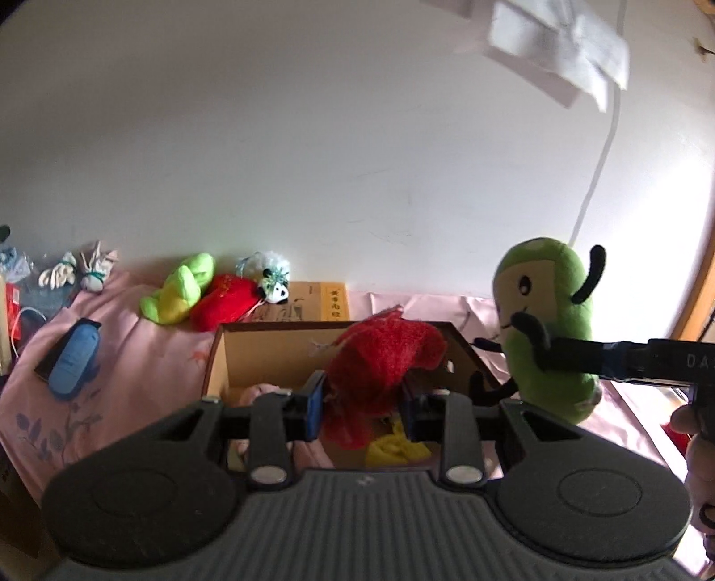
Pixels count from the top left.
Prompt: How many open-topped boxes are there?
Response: One

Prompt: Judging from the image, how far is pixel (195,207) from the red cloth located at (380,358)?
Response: Roughly 63.8 centimeters.

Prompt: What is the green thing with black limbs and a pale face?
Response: A plush toy

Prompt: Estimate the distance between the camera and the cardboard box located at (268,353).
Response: Roughly 42.1 centimeters.

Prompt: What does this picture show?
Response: A gripper holds something soft and red over an open box on a pink-covered table, with soft toys around and a green plush toy beside another gripper on the right.

